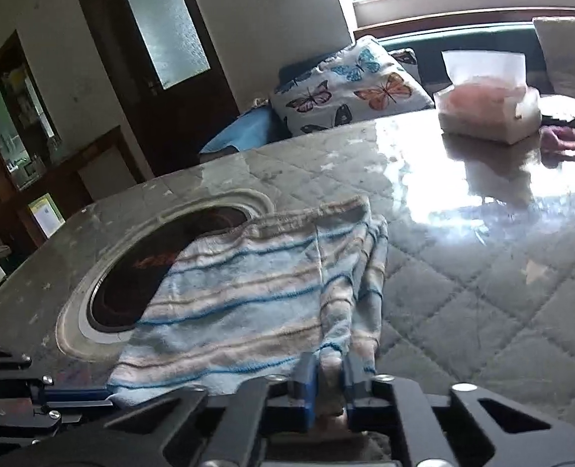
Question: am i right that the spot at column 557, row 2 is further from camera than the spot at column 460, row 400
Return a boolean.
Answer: true

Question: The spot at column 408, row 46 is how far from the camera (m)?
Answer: 1.60 metres

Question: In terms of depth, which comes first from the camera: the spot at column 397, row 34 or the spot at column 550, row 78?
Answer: the spot at column 550, row 78

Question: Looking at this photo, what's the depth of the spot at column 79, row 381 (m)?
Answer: 0.29 metres

